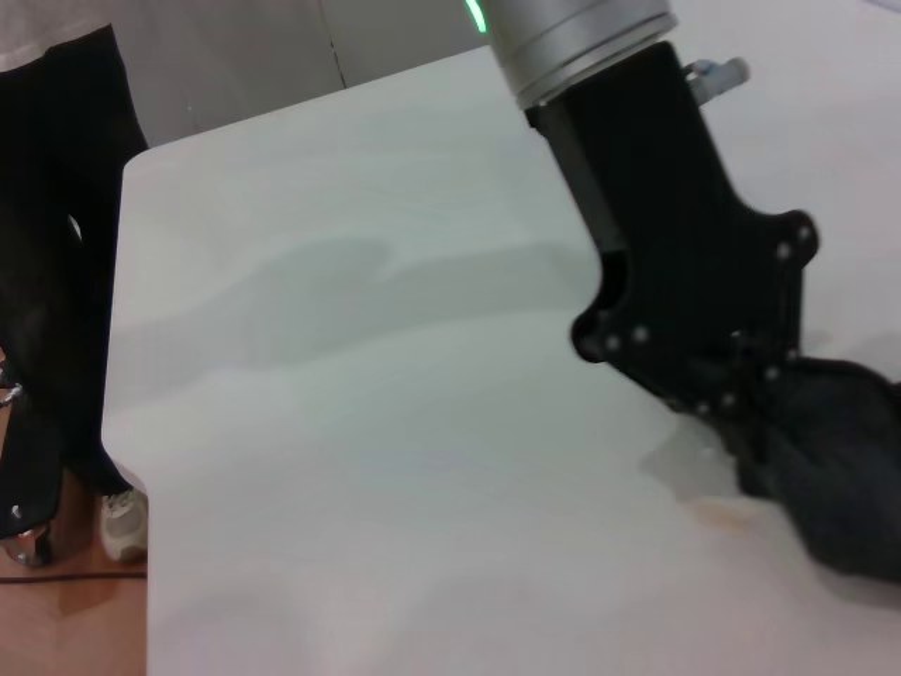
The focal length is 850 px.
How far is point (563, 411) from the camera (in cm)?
37.4
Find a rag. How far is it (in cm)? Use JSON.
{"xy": [845, 486], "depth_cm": 26.3}
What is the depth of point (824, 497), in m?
0.27
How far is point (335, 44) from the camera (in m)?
1.97
